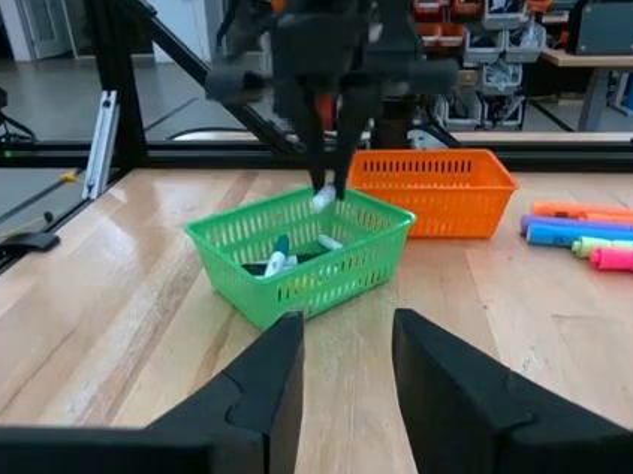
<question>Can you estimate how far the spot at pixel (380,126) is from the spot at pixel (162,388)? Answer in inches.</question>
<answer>Measured point to point, the spot at pixel (162,388) and the spot at pixel (380,126) are 17.2 in apart.</answer>
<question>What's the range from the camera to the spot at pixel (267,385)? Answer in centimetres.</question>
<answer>Along the camera's viewing axis, the spot at pixel (267,385) is 7.0 cm out.</answer>
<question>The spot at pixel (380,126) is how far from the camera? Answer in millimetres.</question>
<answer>The range from the camera to the spot at pixel (380,126) is 622 mm.</answer>
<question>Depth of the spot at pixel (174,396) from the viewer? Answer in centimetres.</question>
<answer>The spot at pixel (174,396) has a depth from the camera of 28.9 cm.</answer>
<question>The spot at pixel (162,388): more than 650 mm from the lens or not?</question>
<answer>no</answer>
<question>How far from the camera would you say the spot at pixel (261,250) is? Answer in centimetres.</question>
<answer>Seen from the camera, the spot at pixel (261,250) lies at a depth of 41.7 cm.</answer>
